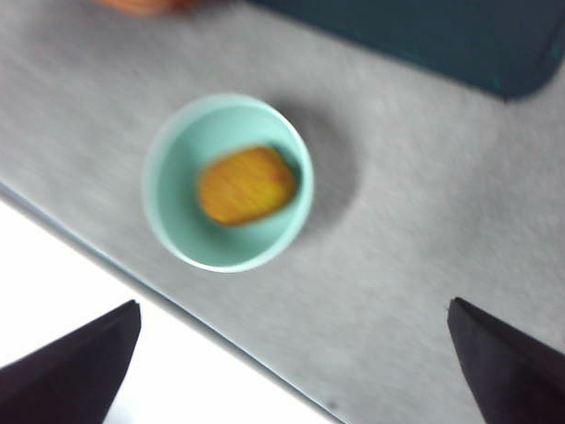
### Not the pixel distance, the real one: how far is the bowl at pixel <181, 218> from the surface at <538, 149>, in cm? Round it. Number only.
25

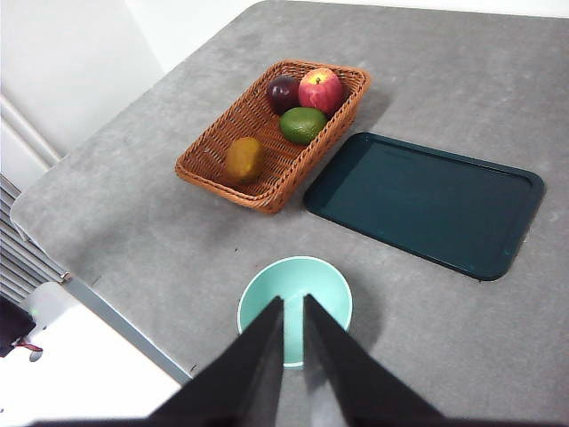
### Not the pixel distance, the real one: how far is the basket at pixel <214, 133> from the surface at <268, 366>, in cm? Round it. Number only.
57

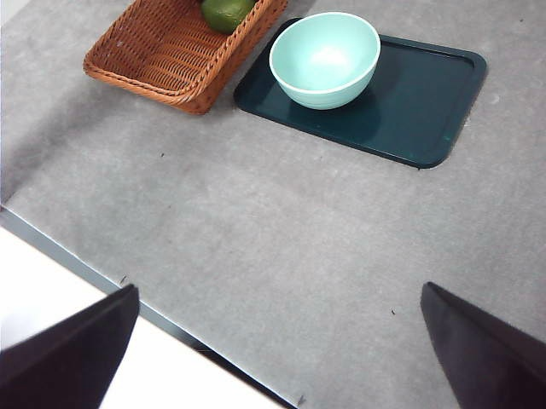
### Not the pixel distance, the real one: how far is the grey desk at pixel <281, 239> from the bowl at pixel <324, 60>, in cm? Round it. Number only.
23

